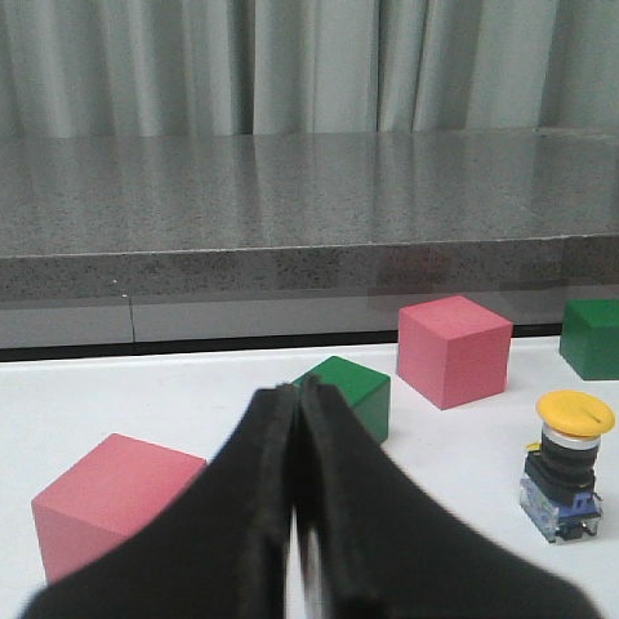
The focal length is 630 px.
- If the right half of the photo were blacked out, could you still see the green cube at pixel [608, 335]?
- No.
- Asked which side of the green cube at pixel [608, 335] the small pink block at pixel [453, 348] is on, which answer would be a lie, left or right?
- Right.
